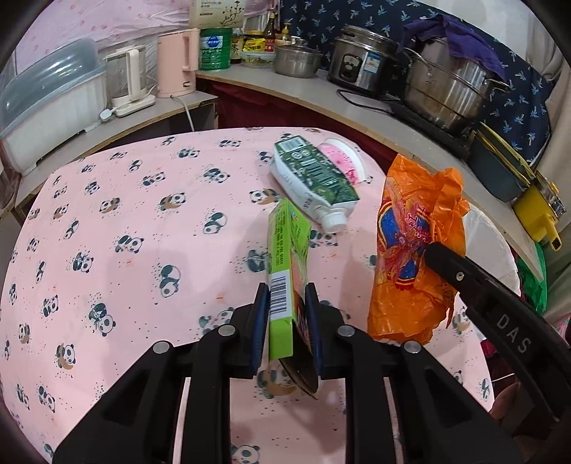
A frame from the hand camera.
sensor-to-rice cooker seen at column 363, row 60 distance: 53.7 centimetres
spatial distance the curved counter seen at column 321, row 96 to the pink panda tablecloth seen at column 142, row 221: 53.7 centimetres
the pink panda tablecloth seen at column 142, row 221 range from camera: 21.8 centimetres
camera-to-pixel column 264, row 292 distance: 10.6 centimetres
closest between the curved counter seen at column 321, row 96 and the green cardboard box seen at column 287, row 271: The green cardboard box
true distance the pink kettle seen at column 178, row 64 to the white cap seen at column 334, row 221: 70.3 centimetres
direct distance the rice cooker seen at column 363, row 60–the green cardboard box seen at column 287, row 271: 77.4 centimetres
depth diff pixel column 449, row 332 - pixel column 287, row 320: 8.4 centimetres
